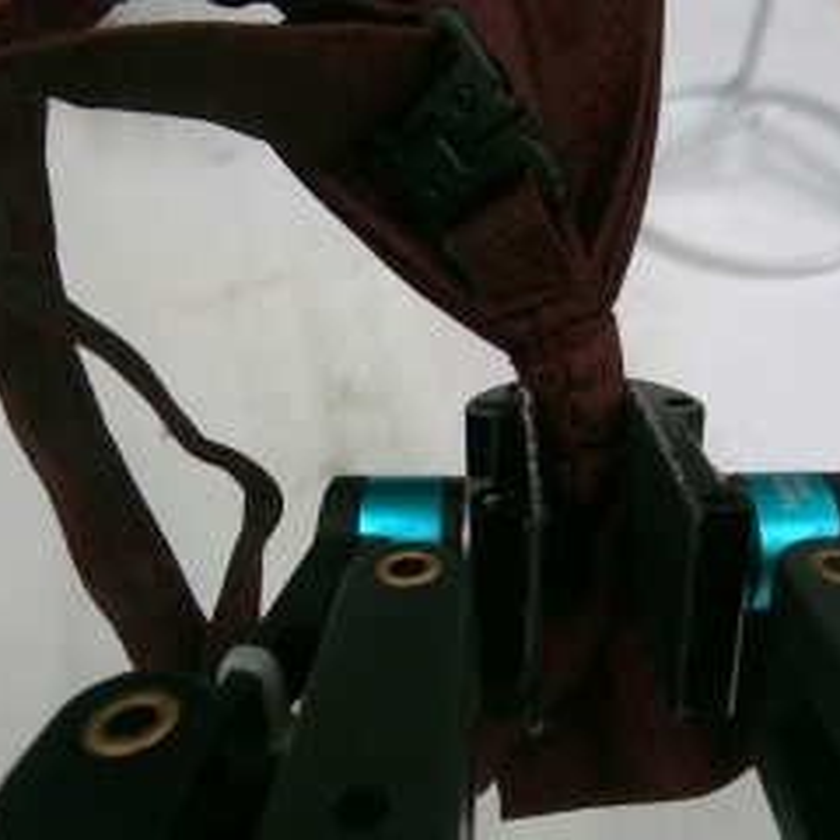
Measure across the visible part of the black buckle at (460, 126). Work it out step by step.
Actual size ≈ 1.6 cm
Opposite edges: (397, 164), (508, 98)
Apparent size = √((508 - 397)² + (164 - 98)²) = 129 px
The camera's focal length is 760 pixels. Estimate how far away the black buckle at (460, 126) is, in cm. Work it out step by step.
Distance = focal length × actual size / apparent size = 760 × 1.6 / 129 = 9.4 cm
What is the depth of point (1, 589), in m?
0.22
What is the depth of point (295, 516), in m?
0.24
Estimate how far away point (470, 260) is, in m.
0.10
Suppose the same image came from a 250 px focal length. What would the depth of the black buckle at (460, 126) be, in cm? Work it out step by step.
Distance = focal length × actual size / apparent size = 250 × 1.6 / 129 = 3.1 cm
